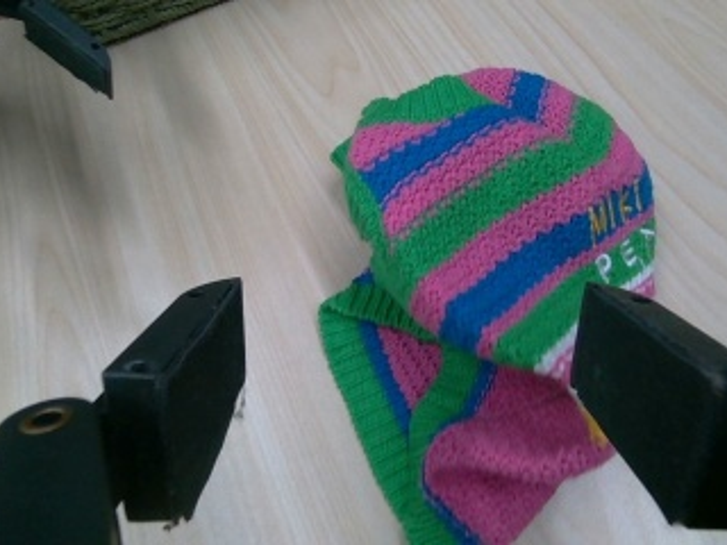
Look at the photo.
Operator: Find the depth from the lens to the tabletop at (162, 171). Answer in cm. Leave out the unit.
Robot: 26.1
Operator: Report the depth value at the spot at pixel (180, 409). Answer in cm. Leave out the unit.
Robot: 6.8
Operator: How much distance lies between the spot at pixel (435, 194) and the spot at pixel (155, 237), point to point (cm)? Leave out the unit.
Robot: 14.9
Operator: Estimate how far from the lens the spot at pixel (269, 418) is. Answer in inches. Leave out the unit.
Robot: 7.9
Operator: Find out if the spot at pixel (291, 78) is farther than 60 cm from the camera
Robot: No.
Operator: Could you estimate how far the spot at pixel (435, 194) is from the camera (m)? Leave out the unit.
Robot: 0.169
